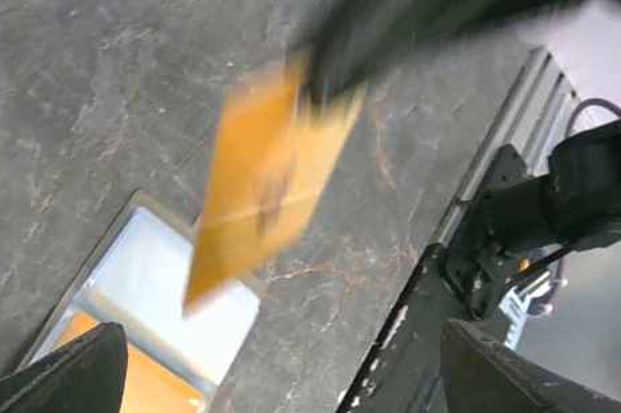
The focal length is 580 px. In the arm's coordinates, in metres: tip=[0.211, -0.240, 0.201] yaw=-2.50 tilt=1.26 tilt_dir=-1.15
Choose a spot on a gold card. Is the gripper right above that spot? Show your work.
Gold card: pixel (280, 139)
Where the gripper would land: (74, 389)
Offset right in the image ~ -0.016 m (measured parallel to the ground, though from here the point appears right of the landing spot)
Offset up in the image ~ 0.038 m
Image right, in the arm's axes = (cos(yaw), sin(yaw)) = (cos(-2.50), sin(-2.50)) = (-0.801, -0.598)
Image up, in the arm's axes = (-sin(yaw), cos(yaw)) = (0.598, -0.801)
Move = offset right * image right + offset up * image up = -0.016 * (-0.801, -0.598) + 0.038 * (0.598, -0.801) = (0.036, -0.021) m
Goal = tip + move = (0.211, -0.240) + (0.036, -0.021) = (0.247, -0.261) m
Length of the move = sqrt(0.036**2 + (-0.021)**2) = 0.042 m
Lined up (within 0.02 m)? 0.042 >= 0.02, so no
